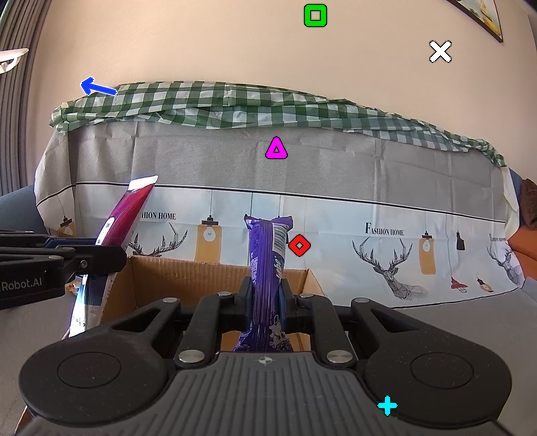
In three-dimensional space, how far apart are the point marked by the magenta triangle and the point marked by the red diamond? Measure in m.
0.244 metres
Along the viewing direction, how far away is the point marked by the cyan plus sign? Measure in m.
0.037 metres
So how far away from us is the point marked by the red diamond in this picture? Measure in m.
0.608 metres
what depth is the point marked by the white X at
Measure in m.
0.658 metres
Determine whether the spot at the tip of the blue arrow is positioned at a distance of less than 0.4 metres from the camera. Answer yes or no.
no
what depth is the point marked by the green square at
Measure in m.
0.617 metres
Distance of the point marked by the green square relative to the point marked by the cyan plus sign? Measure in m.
0.957 metres
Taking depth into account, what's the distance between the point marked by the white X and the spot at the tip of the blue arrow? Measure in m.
1.389 metres
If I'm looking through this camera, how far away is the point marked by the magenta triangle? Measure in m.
0.592 metres
